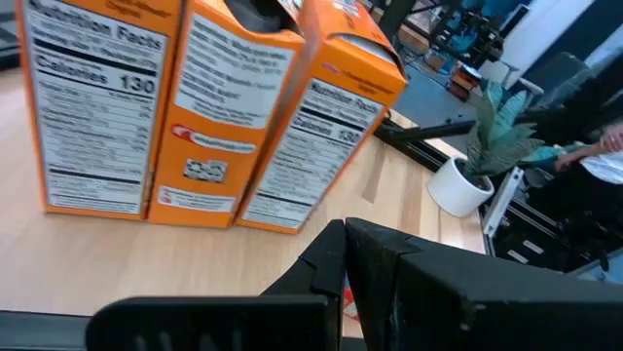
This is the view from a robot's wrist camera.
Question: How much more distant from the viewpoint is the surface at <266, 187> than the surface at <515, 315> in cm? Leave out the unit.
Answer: 12.8

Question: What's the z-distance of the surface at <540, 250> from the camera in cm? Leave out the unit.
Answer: 68.2

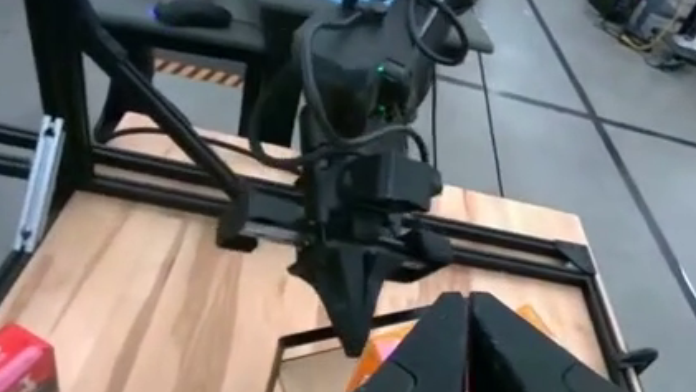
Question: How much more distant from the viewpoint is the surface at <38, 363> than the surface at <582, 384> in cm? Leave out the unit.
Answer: 36.6

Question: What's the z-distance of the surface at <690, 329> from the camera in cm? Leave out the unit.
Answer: 199.2

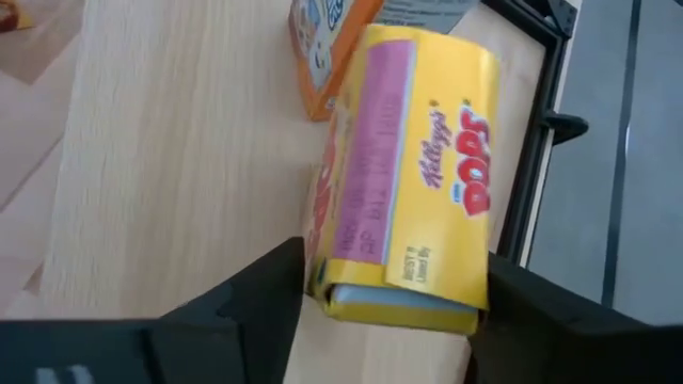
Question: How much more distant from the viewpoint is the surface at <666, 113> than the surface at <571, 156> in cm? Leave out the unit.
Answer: 33.0

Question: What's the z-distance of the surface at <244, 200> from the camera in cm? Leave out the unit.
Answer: 19.5

